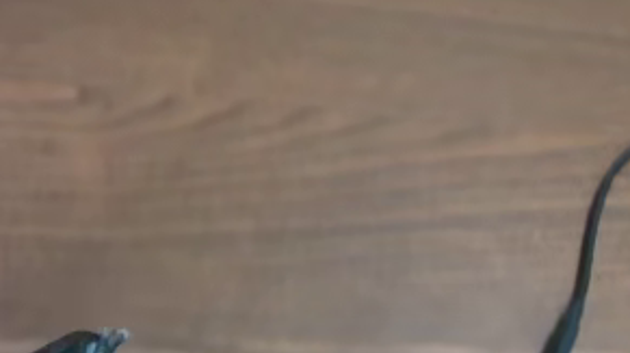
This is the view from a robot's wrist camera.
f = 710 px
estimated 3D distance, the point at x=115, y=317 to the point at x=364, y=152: 11.9 cm.
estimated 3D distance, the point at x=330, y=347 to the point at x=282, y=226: 5.6 cm.
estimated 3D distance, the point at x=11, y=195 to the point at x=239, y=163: 8.2 cm.
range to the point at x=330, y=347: 25.0 cm.
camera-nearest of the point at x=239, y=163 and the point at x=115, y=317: The point at x=115, y=317.
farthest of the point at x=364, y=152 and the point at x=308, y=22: The point at x=308, y=22.
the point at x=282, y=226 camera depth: 28.5 cm.
